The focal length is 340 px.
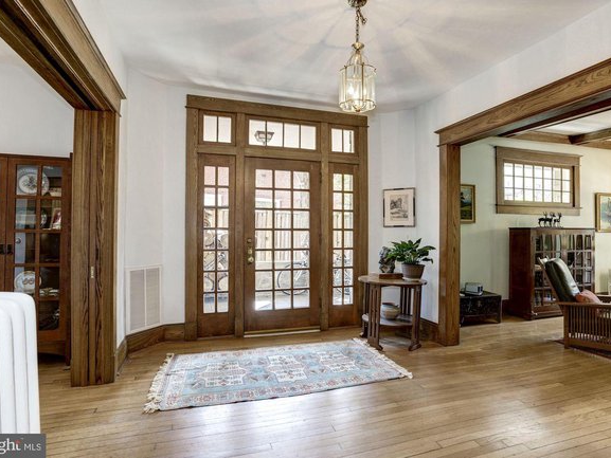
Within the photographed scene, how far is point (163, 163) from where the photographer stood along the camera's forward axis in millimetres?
3955

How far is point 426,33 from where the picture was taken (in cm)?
279

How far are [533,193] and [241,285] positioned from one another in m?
4.99

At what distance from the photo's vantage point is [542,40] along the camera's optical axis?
2.80 meters

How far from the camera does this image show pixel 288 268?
14.3ft

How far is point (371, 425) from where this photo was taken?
227 centimetres

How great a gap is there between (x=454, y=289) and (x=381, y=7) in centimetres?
293

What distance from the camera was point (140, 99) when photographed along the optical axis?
144 inches

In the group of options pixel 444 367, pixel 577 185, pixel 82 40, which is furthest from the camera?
pixel 577 185

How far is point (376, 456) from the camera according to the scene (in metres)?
1.96

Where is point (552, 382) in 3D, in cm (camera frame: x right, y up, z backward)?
(213, -132, -291)

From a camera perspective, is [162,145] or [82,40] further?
[162,145]

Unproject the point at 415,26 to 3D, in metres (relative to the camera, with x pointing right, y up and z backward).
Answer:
(0.87, 1.60, -2.71)

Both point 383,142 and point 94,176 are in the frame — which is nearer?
point 94,176

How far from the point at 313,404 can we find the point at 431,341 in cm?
206

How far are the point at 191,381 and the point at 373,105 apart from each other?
2651 mm

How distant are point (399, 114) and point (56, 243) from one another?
165 inches

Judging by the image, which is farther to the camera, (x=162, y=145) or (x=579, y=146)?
(x=579, y=146)

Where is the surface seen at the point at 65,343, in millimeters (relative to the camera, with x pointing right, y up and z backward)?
(-2211, -1052, -3238)

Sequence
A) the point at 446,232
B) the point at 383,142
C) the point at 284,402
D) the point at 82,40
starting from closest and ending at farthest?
the point at 82,40 → the point at 284,402 → the point at 446,232 → the point at 383,142

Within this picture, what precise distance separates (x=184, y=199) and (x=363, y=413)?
2915 millimetres

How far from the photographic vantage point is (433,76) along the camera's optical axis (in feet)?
11.8

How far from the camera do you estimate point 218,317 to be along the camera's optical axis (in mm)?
4137
